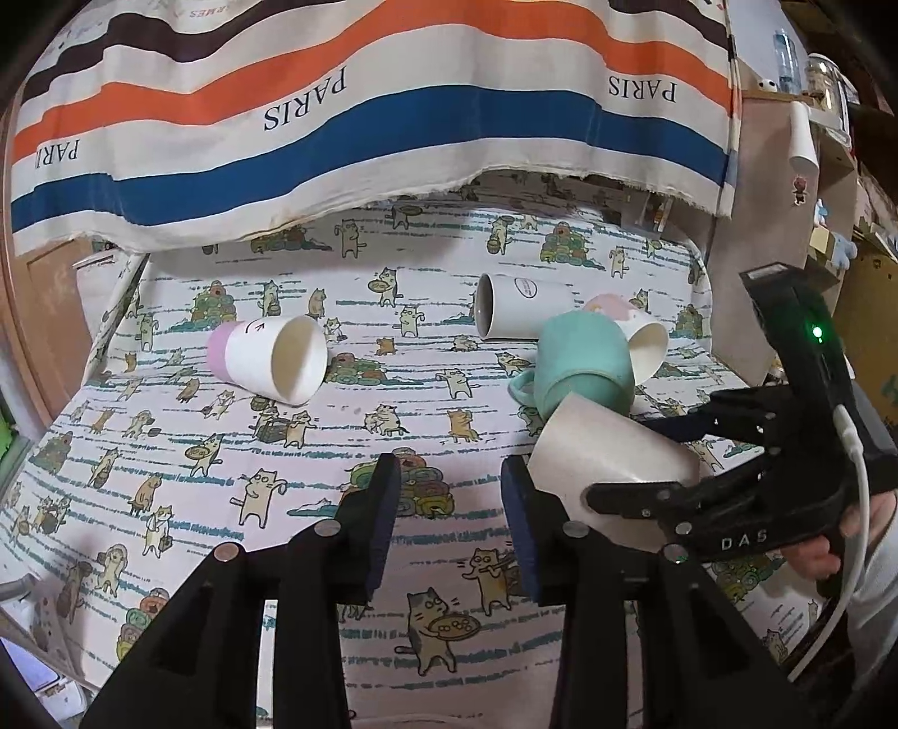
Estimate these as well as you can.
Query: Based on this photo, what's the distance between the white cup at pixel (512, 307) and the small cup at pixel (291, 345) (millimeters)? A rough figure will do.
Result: Estimated: 239 mm.
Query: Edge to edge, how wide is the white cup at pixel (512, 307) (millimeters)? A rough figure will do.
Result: I'd say 74 mm.
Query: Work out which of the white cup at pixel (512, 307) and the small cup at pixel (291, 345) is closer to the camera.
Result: The small cup.
